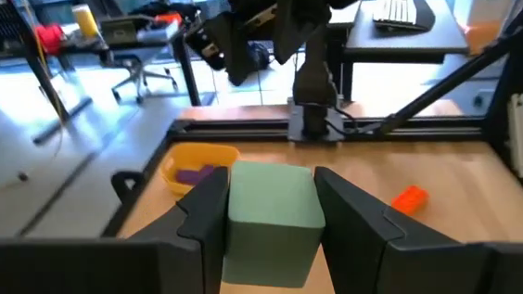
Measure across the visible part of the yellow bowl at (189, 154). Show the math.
Real size ≈ 14.0 cm
Opposite edges: (164, 179), (222, 145)
Size in pixels = √((222 − 164)² + (179 − 145)²) = 67 px
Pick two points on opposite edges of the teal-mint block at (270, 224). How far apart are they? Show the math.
Real size ≈ 2.8 cm
Opposite edges: (228, 221), (323, 229)
Size in pixels = √((323 − 228)² + (229 − 221)²) = 95 px
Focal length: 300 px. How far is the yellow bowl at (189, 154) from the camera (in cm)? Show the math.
Depth = focal length × real size / size in pixels = 300 × 14.0 / 67 = 62.7 cm
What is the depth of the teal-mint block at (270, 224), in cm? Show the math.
Depth = focal length × real size / size in pixels = 300 × 2.8 / 95 = 8.8 cm
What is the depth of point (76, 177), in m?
2.247
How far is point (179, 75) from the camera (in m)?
3.533
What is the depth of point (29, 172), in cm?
237.2
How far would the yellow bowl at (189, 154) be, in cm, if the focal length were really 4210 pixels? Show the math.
Depth = focal length × real size / size in pixels = 4210 × 14.0 / 67 = 879.7 cm
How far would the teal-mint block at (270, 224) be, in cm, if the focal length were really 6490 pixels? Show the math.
Depth = focal length × real size / size in pixels = 6490 × 2.8 / 95 = 191.3 cm
